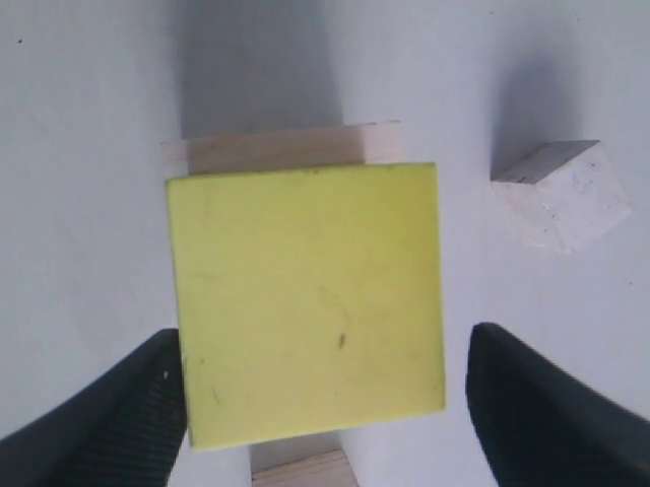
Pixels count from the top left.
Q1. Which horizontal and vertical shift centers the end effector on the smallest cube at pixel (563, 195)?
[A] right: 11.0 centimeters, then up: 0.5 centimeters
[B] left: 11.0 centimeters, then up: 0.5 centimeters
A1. A

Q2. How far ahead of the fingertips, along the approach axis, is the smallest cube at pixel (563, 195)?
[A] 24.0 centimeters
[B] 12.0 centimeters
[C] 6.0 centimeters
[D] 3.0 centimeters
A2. B

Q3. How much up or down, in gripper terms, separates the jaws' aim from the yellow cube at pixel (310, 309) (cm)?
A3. Up: 1.7 centimeters.

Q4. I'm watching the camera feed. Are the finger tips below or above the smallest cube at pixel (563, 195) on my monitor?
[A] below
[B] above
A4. A

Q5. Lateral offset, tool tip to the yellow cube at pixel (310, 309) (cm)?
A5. Left: 0.5 centimeters.

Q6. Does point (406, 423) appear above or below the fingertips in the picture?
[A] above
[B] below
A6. B

